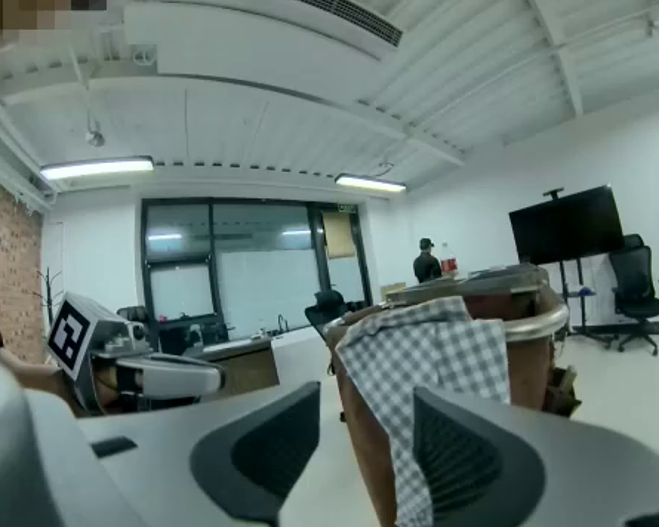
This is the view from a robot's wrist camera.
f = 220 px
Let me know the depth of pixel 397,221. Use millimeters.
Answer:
4223 millimeters
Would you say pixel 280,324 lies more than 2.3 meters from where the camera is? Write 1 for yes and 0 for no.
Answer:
1
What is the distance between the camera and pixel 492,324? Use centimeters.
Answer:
20.8 centimeters
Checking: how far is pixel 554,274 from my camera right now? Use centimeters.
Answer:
192.6 centimeters
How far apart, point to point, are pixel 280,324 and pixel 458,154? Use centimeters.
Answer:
384.7 centimeters
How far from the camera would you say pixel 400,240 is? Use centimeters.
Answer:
418.1 centimeters
